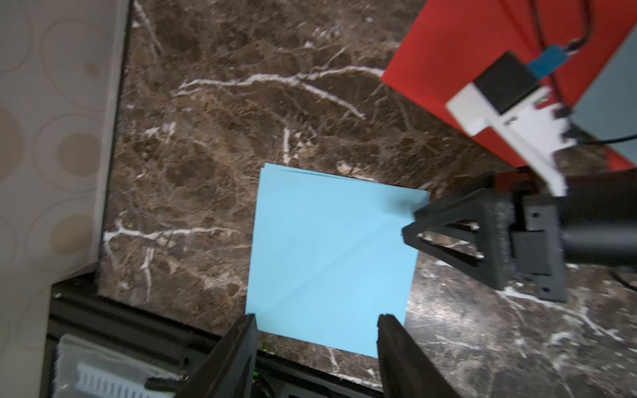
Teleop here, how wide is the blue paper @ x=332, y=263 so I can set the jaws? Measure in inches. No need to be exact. approximately 7 inches
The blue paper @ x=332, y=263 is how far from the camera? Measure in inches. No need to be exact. approximately 10 inches
